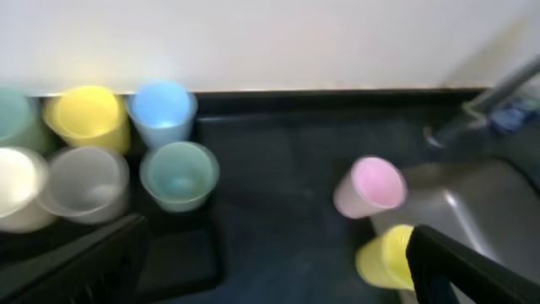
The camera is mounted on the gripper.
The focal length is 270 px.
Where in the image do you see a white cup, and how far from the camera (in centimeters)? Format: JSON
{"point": [17, 186], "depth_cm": 26}
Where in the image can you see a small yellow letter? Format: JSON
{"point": null}
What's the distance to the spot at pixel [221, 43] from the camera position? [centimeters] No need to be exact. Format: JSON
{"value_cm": 34}
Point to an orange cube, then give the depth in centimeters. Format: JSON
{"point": null, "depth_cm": null}
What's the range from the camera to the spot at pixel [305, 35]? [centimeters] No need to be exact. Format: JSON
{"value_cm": 37}
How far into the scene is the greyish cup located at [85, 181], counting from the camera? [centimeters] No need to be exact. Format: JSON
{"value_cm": 29}
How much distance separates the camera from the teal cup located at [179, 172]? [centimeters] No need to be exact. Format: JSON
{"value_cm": 32}
